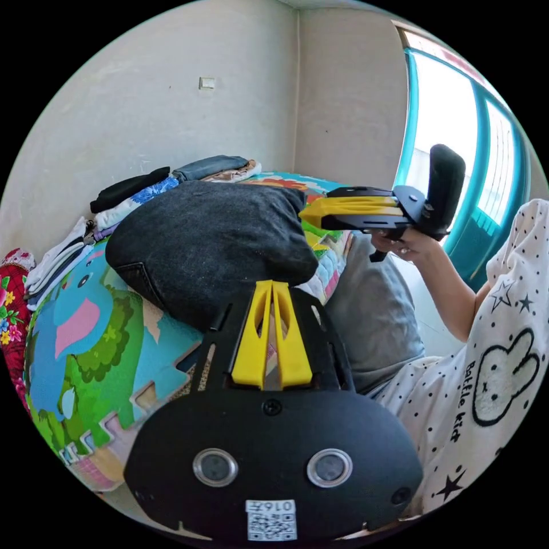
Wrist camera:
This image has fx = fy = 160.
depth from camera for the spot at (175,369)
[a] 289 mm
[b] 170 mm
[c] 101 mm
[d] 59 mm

b

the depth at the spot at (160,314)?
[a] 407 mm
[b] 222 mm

b

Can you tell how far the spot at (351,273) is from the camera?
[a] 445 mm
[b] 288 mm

a

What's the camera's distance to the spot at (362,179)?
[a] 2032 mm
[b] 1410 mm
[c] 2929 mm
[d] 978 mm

b

